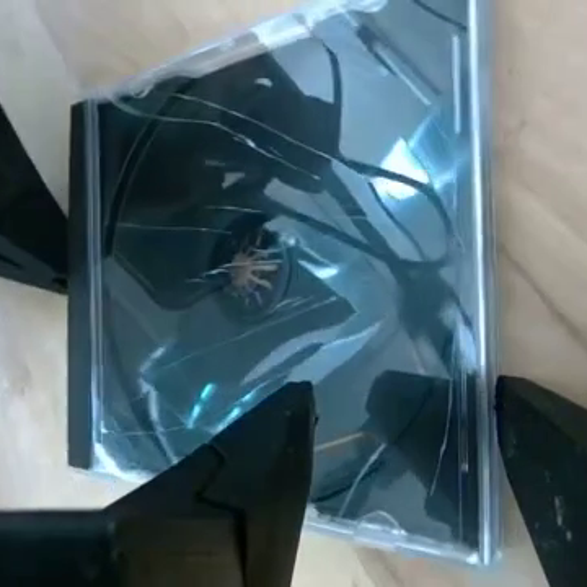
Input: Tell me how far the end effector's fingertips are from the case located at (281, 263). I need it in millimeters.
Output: Around 41 mm to the case located at (281, 263).
